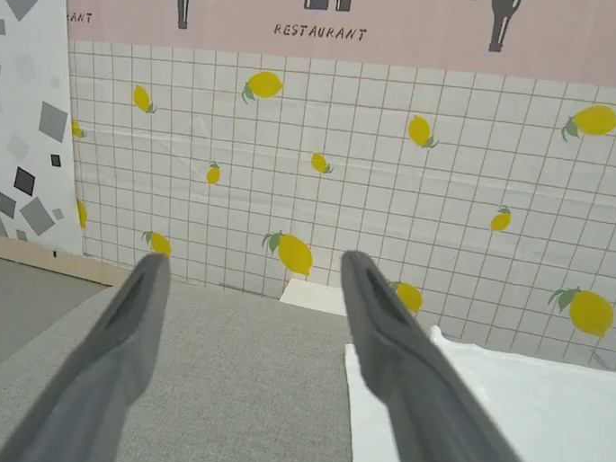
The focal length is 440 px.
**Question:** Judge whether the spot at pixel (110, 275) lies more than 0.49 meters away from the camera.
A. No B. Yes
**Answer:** B

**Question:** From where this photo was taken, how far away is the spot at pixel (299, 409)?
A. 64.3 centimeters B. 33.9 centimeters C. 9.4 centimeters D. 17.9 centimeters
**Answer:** B

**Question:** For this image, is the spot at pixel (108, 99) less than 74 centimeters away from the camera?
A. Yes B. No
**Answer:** B

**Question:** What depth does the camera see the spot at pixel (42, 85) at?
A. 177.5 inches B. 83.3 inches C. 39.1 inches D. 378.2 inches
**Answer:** C

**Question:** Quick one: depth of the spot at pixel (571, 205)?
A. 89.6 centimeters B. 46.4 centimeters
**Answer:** A

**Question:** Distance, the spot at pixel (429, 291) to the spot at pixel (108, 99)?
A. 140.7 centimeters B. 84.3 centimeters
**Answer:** B

